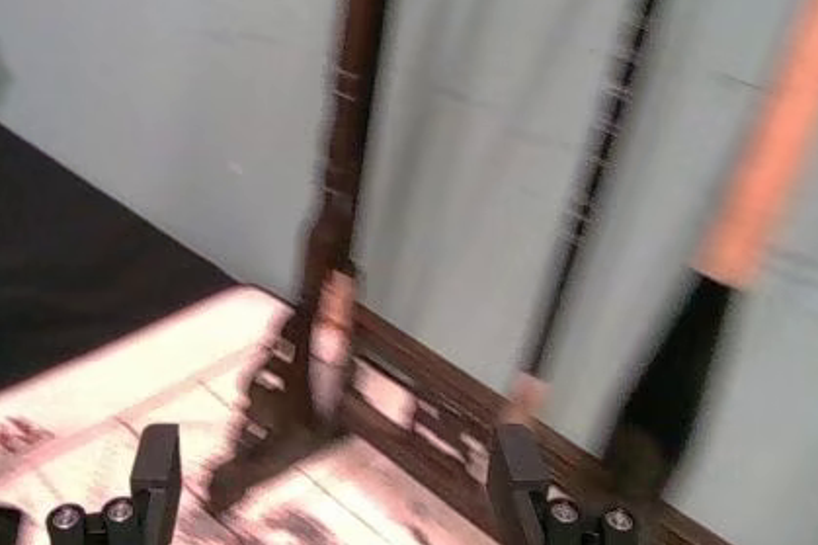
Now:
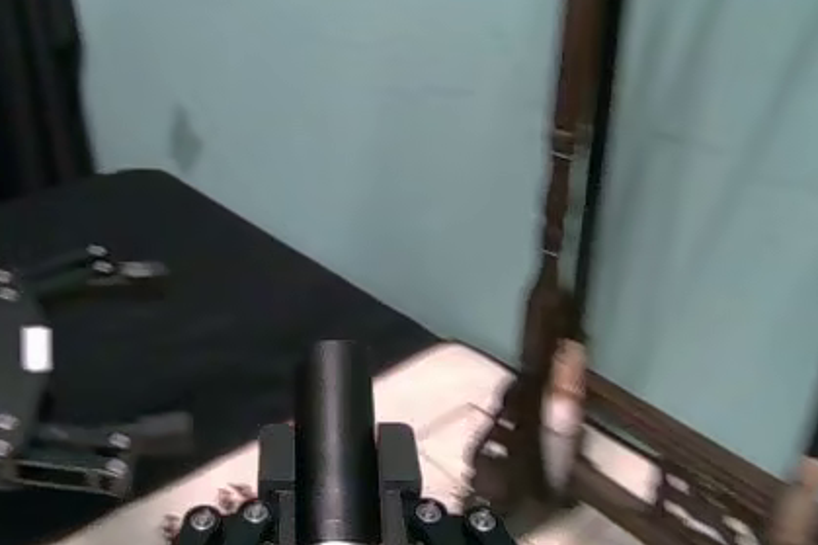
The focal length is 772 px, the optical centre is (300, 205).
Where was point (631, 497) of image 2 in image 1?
[390, 423]
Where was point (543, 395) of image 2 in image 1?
[313, 325]
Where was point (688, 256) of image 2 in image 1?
[461, 207]
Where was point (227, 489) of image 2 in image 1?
[4, 423]
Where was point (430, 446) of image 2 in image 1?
[217, 381]
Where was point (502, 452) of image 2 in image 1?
[279, 384]
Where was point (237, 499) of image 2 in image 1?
[14, 433]
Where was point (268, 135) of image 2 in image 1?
[80, 72]
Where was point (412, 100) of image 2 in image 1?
[224, 44]
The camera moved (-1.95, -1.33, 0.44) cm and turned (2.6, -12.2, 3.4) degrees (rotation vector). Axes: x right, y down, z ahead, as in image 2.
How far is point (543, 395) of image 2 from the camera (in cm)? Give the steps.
Match in image 1: (313, 325)
Lens distortion: small
Without the rotation = (313, 325) rotated by (-2.6, 12.2, -3.4) degrees = (490, 359)
Shift in x = 490 - 543 = -53 px
Pixels from centre = 490 - 300 = 190 px
Depth = (focal length * move right - pixels from centre * move ahead) / shift = (772 * (-1.95) - 190 * 0.44) / (-53) = (-1505.4 - 83.6) / (-53) = -1589 / (-53) = 30.0 cm
